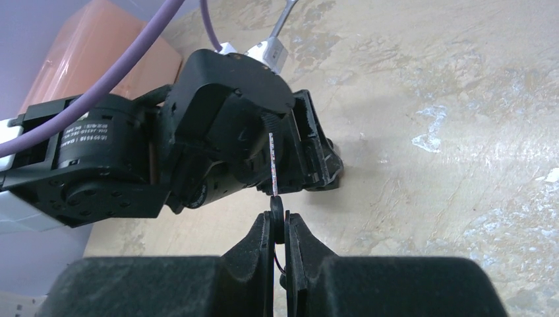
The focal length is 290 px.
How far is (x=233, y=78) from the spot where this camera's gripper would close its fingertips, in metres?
0.08

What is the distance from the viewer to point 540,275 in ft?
0.78

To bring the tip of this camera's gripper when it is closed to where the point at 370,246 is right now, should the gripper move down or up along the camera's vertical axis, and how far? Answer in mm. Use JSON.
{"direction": "down", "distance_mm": 69}

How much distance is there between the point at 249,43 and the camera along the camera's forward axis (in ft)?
1.94

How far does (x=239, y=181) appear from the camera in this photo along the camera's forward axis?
0.24 m

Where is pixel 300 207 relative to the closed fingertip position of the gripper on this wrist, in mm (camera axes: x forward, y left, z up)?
(243, -24, -35)

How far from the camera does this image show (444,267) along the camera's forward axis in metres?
0.03

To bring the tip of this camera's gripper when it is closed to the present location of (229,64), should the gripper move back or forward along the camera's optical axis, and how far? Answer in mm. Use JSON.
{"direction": "forward", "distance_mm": 24}

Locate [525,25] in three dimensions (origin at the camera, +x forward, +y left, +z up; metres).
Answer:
(0.309, -0.263, 0.149)

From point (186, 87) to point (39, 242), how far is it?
2.440ft

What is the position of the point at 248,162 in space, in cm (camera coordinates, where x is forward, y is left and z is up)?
(23.5, 3.0, 0.0)

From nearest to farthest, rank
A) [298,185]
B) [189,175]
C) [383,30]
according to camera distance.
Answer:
[189,175], [298,185], [383,30]

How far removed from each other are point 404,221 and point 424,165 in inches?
2.64

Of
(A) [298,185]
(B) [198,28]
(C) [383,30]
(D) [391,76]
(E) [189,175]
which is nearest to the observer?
(E) [189,175]

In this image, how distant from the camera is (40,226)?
0.597 ft

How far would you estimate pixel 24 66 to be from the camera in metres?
0.64

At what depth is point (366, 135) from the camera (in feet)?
1.22

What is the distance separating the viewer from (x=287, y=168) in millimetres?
288

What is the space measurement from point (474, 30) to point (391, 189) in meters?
0.22

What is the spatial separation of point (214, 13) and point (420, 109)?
60.0 centimetres

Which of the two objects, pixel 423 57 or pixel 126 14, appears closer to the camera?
pixel 423 57

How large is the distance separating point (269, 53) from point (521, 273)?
0.989 ft

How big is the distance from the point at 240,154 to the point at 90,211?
0.331 ft

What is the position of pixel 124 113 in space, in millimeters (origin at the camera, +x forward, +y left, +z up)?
(190, 107, 33)

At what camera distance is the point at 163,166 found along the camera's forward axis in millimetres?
186

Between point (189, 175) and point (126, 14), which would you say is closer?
point (189, 175)

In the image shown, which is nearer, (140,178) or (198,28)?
(140,178)
